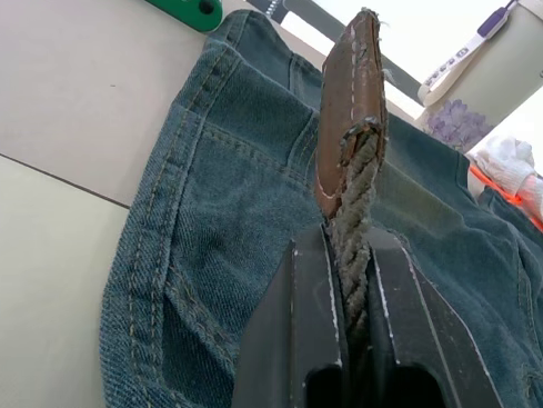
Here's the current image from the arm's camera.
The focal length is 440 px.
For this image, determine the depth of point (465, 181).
The scene depth at point (465, 181) is 16.2 inches.
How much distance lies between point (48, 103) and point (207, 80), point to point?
Going straight from point (48, 103) to point (207, 80) covers 3.4 inches.
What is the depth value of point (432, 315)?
The distance between the camera and point (432, 315) comes out to 2.5 inches.
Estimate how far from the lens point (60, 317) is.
The depth of point (60, 317) is 4.9 inches.
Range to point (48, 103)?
By my estimate, point (48, 103) is 7.1 inches from the camera.
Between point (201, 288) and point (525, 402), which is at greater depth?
For point (201, 288) versus point (525, 402), the deeper object is point (525, 402).
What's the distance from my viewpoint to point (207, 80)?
The camera sees point (207, 80) at a depth of 9.6 inches.
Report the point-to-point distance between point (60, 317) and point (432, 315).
The distance from point (60, 317) to point (432, 315) is 4.1 inches.
